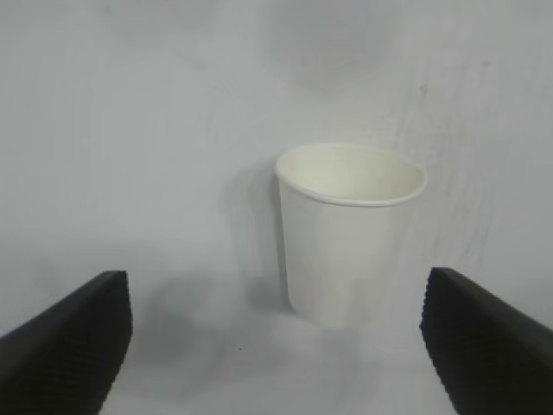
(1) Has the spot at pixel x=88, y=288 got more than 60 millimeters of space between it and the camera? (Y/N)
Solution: Y
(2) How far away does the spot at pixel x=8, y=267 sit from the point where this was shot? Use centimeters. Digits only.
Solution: 30.0
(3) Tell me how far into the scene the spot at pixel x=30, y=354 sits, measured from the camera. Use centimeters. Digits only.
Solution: 7.8
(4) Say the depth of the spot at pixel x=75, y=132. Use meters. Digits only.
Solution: 0.254
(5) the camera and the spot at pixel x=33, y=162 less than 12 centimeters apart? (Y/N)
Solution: N
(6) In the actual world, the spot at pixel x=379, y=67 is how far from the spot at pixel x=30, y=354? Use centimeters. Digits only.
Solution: 20.2
